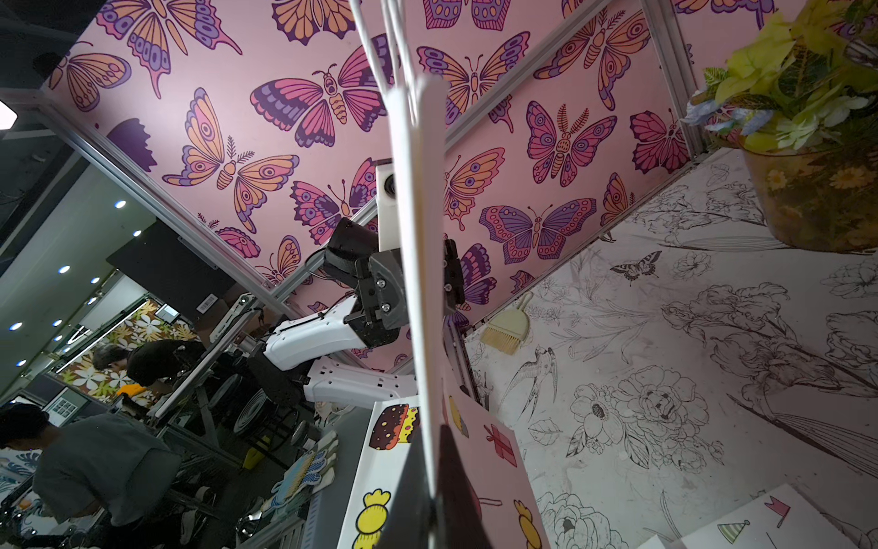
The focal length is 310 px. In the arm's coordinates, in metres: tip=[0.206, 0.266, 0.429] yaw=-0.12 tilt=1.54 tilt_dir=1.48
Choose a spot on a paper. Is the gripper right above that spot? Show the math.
Paper: at (778, 521)
Spot straight below the gripper: below the picture
Error right in the picture ≈ 0.108 m
Error up in the picture ≈ 0.098 m
Picture right, in the arm's axes = (cos(yaw), sin(yaw)) = (cos(-0.12), sin(-0.12)) = (0.993, -0.120)
Picture up, in the arm's axes = (-sin(yaw), cos(yaw)) = (0.120, 0.993)
Move = error right * picture right + error up * picture up = 0.108 * (0.993, -0.120) + 0.098 * (0.120, 0.993) = (0.119, 0.084) m
Target = tip + move = (0.206, 0.266) + (0.119, 0.084) = (0.325, 0.350) m
Distance to move = sqrt(0.119^2 + 0.084^2) = 0.146 m
Lined up (within 0.02 m)? 0.146 >= 0.02, so no
